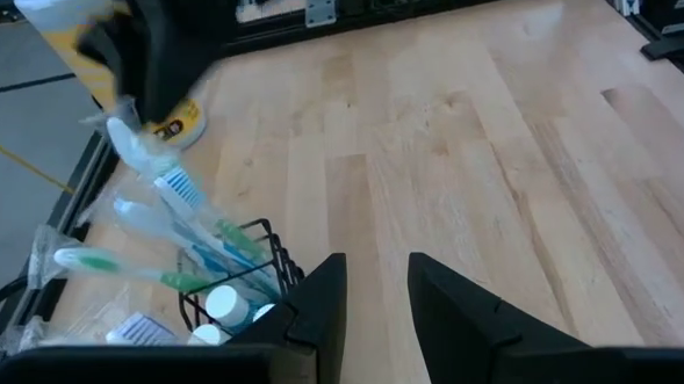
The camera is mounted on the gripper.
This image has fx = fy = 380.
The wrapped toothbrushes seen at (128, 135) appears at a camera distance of 214 millimetres.
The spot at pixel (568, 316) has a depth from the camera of 296 millimetres.
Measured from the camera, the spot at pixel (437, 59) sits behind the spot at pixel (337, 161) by 87 millimetres.
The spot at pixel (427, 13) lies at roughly 611 millimetres from the camera.
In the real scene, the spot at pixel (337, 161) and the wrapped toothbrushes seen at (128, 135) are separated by 261 millimetres, point to point.
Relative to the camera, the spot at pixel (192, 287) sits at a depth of 257 millimetres.
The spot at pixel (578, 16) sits 535 millimetres from the camera.
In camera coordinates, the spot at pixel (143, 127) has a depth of 240 millimetres.
